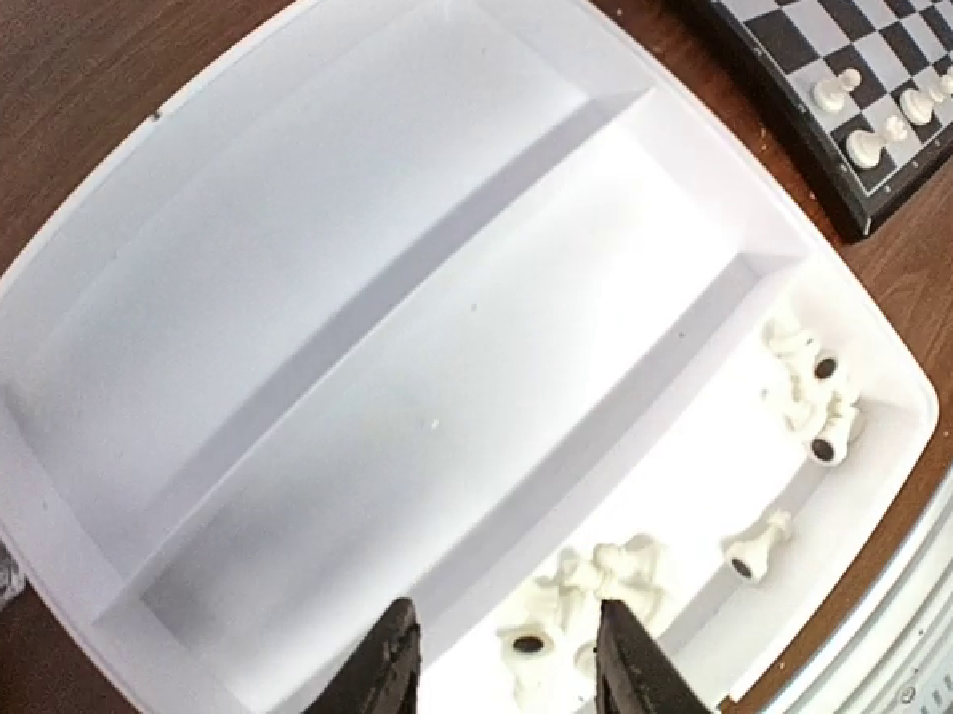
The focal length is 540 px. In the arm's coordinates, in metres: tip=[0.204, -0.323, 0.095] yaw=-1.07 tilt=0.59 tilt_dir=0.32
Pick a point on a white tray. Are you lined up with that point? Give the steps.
White tray: pixel (417, 293)
Spot straight below the gripper: (481, 540)
Error right in the image ≈ -0.022 m
Error up in the image ≈ 0.083 m
Image right, in the arm's axes = (cos(yaw), sin(yaw)) = (cos(-1.07), sin(-1.07)) = (0.480, -0.877)
Image up, in the arm's axes = (-sin(yaw), cos(yaw)) = (0.877, 0.480)
Move = error right × image right + error up × image up = -0.022 × (0.480, -0.877) + 0.083 × (0.877, 0.480) = (0.062, 0.059) m
New position = tip + move = (0.204, -0.323) + (0.062, 0.059) = (0.266, -0.264) m
Distance to move = √(0.062² + 0.059²) = 0.086 m
Lined up (within 0.02 m)? 0.086 ≥ 0.02, so no
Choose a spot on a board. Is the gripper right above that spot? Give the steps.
Board: pixel (801, 13)
Spot straight below the gripper: (481, 540)
Error right in the image ≈ 0.153 m
Error up in the image ≈ 0.231 m
Image right, in the arm's axes = (cos(yaw), sin(yaw)) = (cos(-1.07), sin(-1.07)) = (0.480, -0.877)
Image up, in the arm's axes = (-sin(yaw), cos(yaw)) = (0.877, 0.480)
Move = error right × image right + error up × image up = 0.153 × (0.480, -0.877) + 0.231 × (0.877, 0.480) = (0.276, -0.023) m
New position = tip + move = (0.204, -0.323) + (0.276, -0.023) = (0.480, -0.346) m
Distance to move = √(0.276² + (-0.023)²) = 0.277 m
Lined up (within 0.02 m)? 0.277 ≥ 0.02, so no
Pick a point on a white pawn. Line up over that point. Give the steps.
White pawn: pixel (830, 93)
Spot straight below the gripper: (481, 540)
Error right in the image ≈ 0.149 m
Error up in the image ≈ 0.177 m
Image right, in the arm's axes = (cos(yaw), sin(yaw)) = (cos(-1.07), sin(-1.07)) = (0.480, -0.877)
Image up, in the arm's axes = (-sin(yaw), cos(yaw)) = (0.877, 0.480)
Move = error right × image right + error up × image up = 0.149 × (0.480, -0.877) + 0.177 × (0.877, 0.480) = (0.227, -0.046) m
New position = tip + move = (0.204, -0.323) + (0.227, -0.046) = (0.431, -0.369) m
Distance to move = √(0.227² + (-0.046)²) = 0.232 m
Already lined up (within 0.02 m)? 0.232 ≥ 0.02, so no
